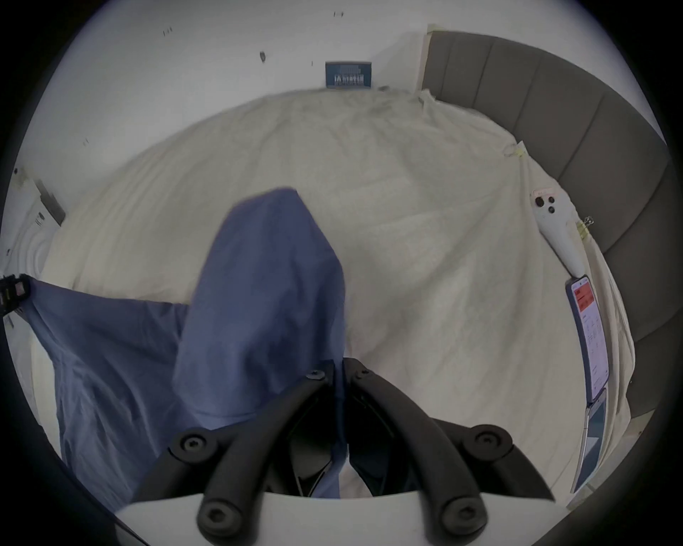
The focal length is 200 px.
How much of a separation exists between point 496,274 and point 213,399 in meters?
0.25

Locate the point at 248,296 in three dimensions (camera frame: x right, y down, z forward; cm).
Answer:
(-7.0, 1.7, 14.1)

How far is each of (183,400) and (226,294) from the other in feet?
0.32

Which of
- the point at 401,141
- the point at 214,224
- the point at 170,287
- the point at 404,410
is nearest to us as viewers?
the point at 404,410

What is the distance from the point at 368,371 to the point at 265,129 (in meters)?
0.41

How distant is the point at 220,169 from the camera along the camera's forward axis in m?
0.24

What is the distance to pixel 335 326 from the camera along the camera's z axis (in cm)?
13.2

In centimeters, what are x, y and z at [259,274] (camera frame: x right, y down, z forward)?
(-6.4, 0.1, 14.8)

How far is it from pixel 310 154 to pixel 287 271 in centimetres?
17.8

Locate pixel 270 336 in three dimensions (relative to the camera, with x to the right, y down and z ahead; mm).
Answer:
(-49, 43, 130)

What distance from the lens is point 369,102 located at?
0.37m

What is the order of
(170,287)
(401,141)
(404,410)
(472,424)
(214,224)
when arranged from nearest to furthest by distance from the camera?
1. (404,410)
2. (472,424)
3. (170,287)
4. (214,224)
5. (401,141)

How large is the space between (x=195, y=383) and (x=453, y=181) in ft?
1.07

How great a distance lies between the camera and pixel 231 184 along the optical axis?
21.4 cm

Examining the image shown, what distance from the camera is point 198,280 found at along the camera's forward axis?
0.494 ft

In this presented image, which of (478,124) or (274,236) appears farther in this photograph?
(478,124)

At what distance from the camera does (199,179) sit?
0.751 ft

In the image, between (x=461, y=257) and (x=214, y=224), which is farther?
(x=214, y=224)

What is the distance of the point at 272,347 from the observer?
0.419 ft

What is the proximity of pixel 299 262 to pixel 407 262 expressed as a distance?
0.09 meters

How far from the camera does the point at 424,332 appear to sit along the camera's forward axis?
0.428 ft

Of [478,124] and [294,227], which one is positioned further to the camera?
[478,124]

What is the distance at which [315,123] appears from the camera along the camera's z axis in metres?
0.29
